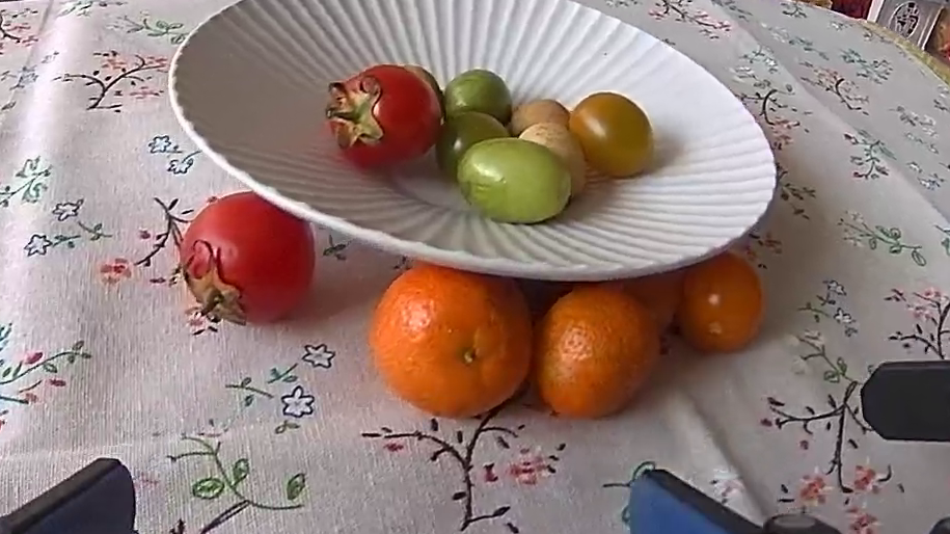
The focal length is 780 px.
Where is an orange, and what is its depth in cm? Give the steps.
Location: (454, 335)
Edges: (370, 328), (531, 359)
Size in pixels = √((531 - 370)² + (359 - 328)²) = 164 px
True size ≈ 4.2 cm
Distance from the camera = focal length · true size / size in pixels = 780 · 4.2 / 164 = 20.0 cm
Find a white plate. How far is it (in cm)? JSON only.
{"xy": [260, 101], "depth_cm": 26.0}
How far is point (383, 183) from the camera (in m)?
0.256
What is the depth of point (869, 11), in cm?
136.3
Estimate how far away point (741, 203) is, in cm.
22.4
